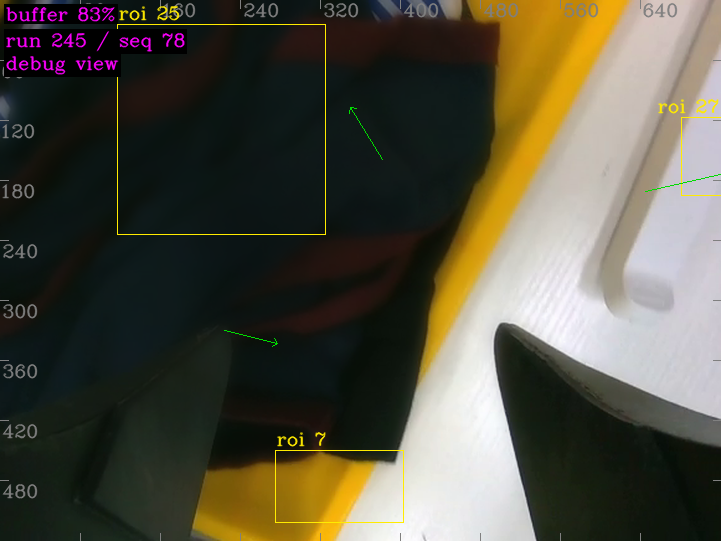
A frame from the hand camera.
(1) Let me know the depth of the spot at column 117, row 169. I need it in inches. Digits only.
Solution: 7.4
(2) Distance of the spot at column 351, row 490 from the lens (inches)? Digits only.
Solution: 9.1
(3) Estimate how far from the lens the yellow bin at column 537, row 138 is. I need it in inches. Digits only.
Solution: 7.6
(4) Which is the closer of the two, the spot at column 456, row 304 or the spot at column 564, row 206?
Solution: spot at column 456, row 304
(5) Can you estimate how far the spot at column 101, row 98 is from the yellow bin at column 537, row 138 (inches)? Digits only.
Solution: 6.9
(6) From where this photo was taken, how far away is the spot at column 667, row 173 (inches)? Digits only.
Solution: 9.2
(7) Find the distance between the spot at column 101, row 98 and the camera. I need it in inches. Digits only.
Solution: 7.5
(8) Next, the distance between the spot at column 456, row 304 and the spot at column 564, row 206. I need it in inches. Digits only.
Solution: 3.8
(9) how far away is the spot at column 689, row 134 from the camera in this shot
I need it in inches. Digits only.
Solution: 9.0
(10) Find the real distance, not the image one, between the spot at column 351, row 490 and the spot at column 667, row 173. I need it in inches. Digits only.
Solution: 8.5
